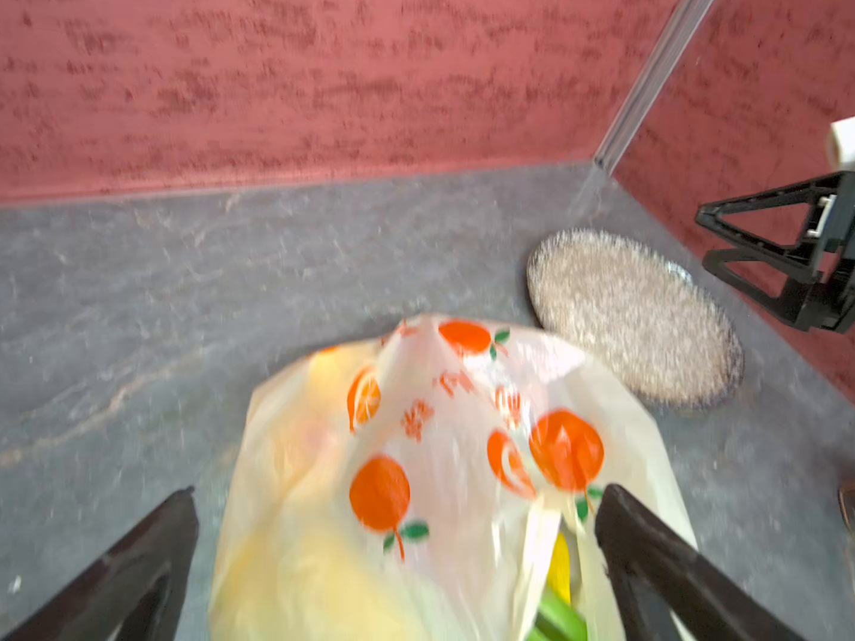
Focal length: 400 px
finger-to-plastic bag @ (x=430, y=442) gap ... 17.5 cm
